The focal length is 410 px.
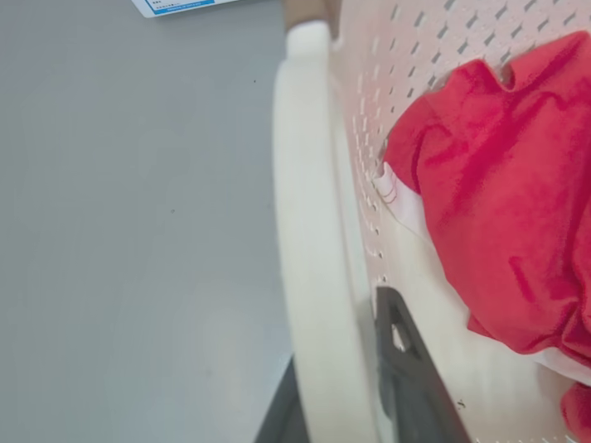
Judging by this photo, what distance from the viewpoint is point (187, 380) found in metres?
0.225

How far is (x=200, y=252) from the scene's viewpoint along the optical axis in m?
0.226

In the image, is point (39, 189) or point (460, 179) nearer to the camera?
point (460, 179)

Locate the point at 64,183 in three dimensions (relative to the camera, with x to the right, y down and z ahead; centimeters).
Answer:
(-12.8, -2.1, 24.9)

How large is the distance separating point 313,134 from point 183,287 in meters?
0.182

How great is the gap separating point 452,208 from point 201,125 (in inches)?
5.53

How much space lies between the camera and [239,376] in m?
0.221

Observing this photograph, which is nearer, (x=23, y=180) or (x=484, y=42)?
(x=484, y=42)

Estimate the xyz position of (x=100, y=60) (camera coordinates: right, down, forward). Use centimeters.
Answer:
(-11.3, -9.5, 25.9)

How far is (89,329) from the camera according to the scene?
0.772 feet

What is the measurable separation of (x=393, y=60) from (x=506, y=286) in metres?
0.117

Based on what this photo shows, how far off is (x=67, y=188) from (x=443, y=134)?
0.207 m

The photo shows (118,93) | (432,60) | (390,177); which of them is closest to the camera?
(432,60)

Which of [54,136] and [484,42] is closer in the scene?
[484,42]

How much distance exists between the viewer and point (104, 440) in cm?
23.1

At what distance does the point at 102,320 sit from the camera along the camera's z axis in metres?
0.234

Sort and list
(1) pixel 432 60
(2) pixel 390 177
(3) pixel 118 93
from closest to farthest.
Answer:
(1) pixel 432 60, (2) pixel 390 177, (3) pixel 118 93

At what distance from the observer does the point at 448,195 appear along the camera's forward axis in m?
0.193

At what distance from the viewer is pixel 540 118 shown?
179 mm

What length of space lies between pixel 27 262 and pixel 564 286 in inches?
11.30

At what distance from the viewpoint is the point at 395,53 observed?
149mm

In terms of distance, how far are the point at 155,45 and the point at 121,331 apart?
162mm

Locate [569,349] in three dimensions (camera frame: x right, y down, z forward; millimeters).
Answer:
(126, 59, 165)
